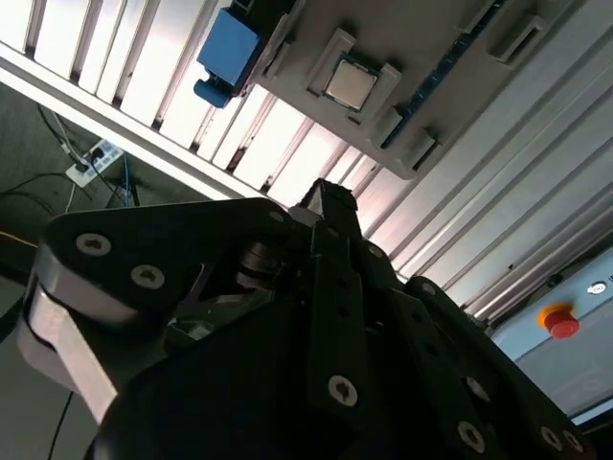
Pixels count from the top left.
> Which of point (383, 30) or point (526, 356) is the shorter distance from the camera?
It's point (383, 30).
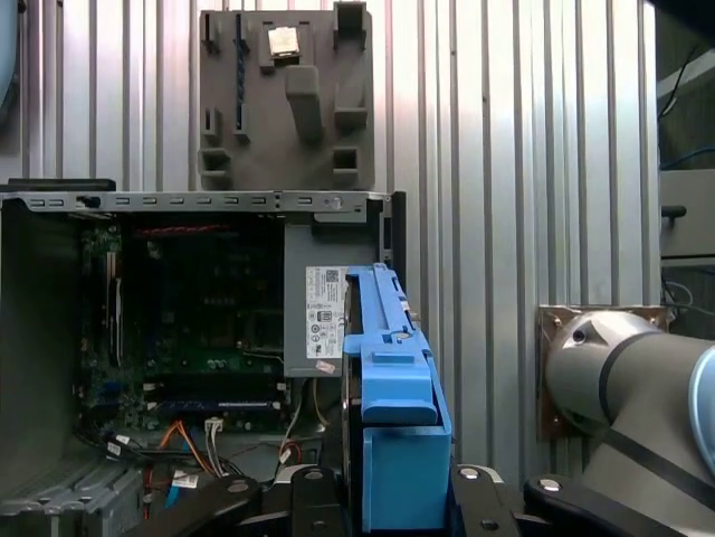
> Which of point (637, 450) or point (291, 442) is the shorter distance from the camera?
It's point (637, 450).
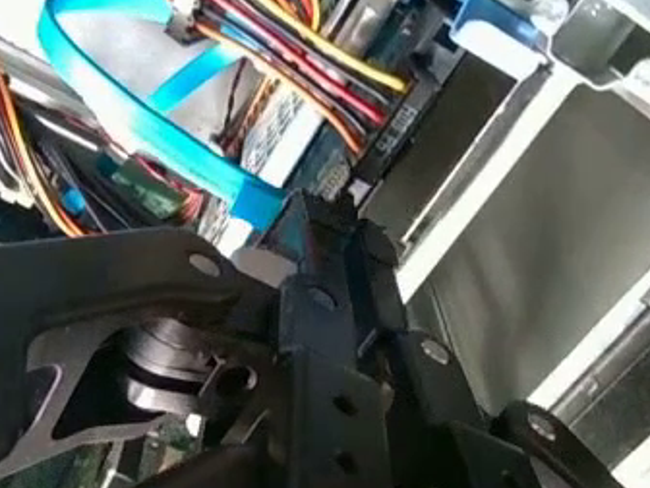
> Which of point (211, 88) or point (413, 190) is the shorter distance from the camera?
It's point (413, 190).
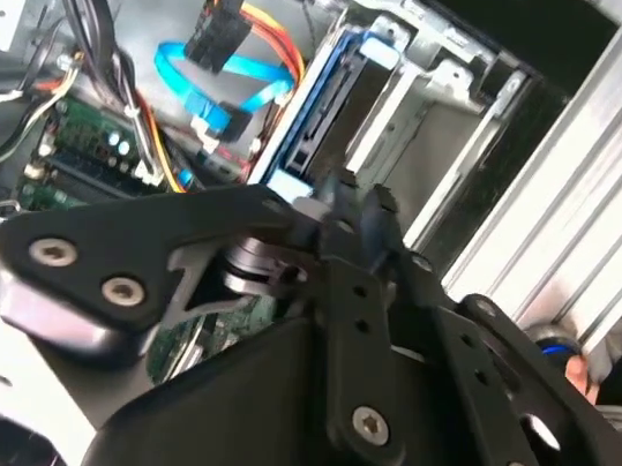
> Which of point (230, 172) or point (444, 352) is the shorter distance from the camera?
It's point (444, 352).
